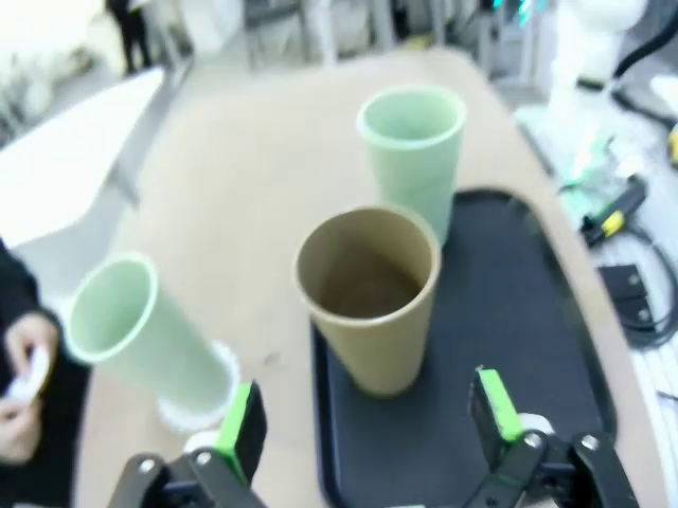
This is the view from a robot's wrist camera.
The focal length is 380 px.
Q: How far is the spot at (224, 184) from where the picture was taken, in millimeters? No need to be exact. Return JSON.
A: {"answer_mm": 547}
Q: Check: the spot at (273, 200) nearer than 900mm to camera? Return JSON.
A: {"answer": true}
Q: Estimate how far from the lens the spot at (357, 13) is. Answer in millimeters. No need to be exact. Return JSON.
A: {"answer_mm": 2883}
